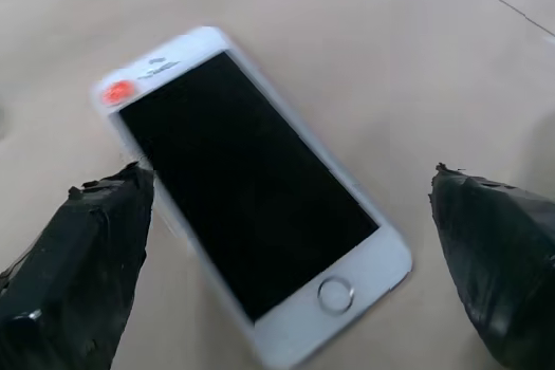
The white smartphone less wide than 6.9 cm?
yes
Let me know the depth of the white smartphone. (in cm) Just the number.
15.1
